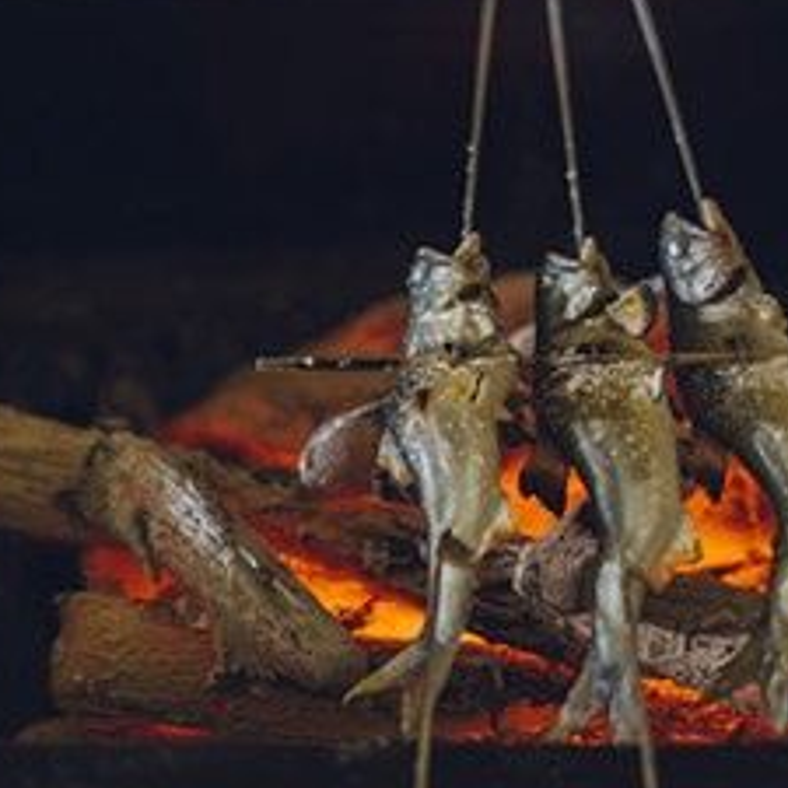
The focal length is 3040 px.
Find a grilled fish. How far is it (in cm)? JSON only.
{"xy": [758, 439], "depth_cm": 90.2}
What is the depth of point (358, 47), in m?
1.098
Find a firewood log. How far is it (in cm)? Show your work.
Pixel: (243, 709)
Endpoints: (54, 660), (555, 702)
Size in pixels = sqrt((555 - 54)^2 + (702 - 660)^2) = 503 px
True size ≈ 16.0 cm
Depth = focal length * true size / size in pixels = 3040 * 16.0 / 503 = 96.7 cm
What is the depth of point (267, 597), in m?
0.957
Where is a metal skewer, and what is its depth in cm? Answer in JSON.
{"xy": [558, 358], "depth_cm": 90.6}
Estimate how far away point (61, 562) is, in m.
1.070
